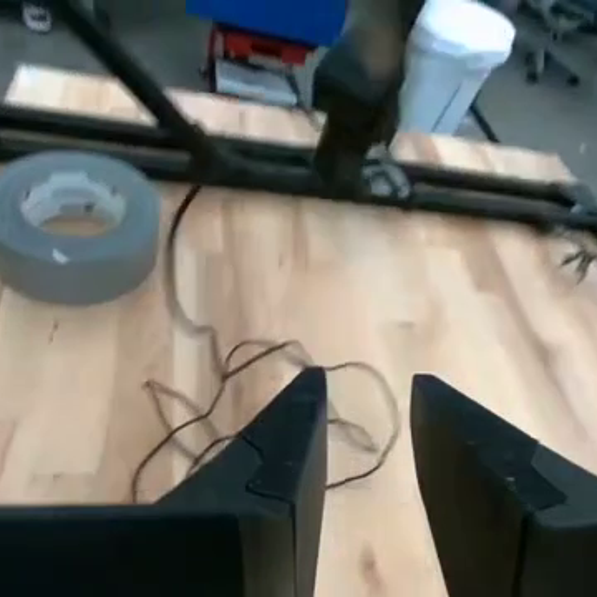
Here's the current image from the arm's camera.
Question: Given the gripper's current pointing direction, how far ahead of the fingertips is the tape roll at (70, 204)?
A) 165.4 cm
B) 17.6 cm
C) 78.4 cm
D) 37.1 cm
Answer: D

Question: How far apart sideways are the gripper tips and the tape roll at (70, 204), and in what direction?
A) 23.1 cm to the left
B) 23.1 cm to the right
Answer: A

